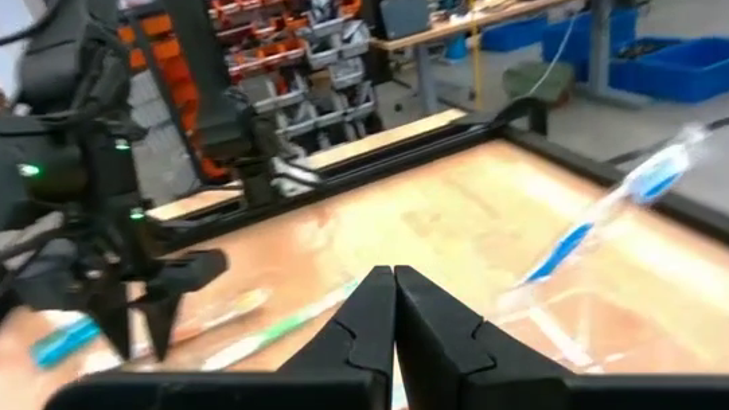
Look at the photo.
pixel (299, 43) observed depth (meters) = 2.096
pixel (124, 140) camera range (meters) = 0.343
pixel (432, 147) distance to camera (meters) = 0.655
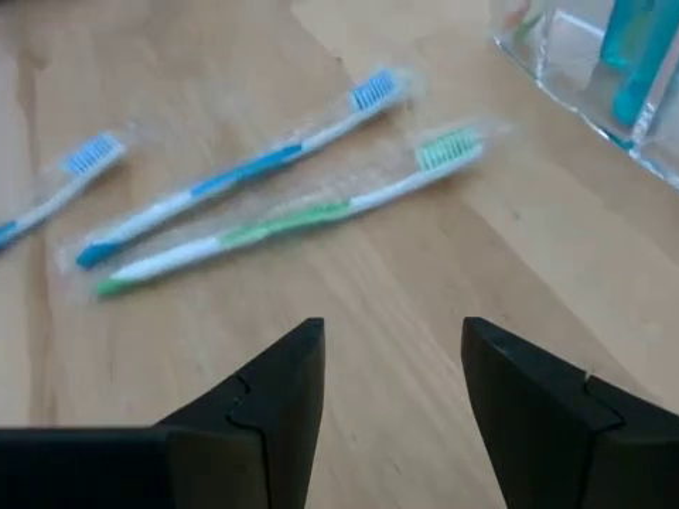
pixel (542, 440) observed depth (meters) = 0.069
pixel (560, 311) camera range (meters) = 0.166
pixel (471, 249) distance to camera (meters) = 0.188
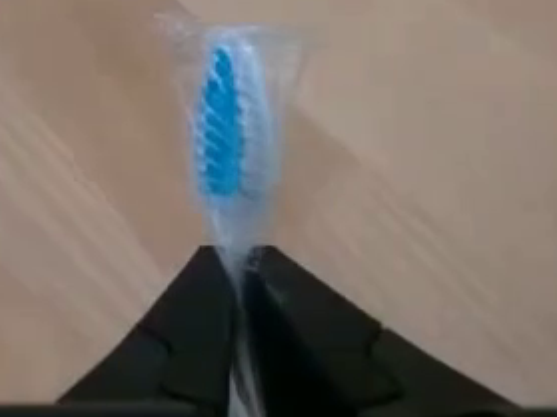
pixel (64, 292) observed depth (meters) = 0.147
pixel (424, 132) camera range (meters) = 0.150
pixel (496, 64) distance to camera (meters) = 0.153
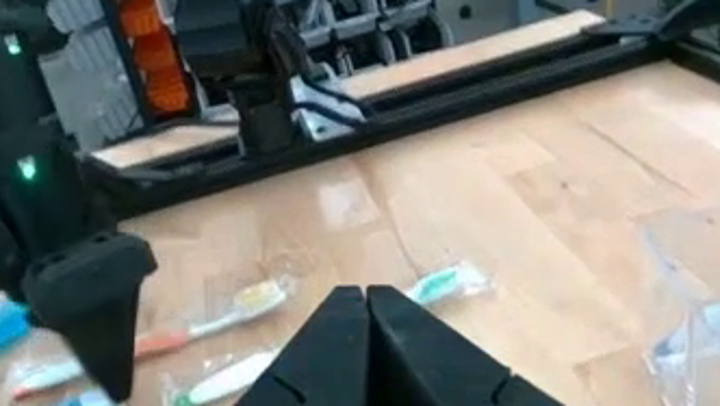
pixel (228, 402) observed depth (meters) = 0.390
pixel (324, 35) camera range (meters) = 2.187
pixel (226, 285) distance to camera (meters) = 0.488
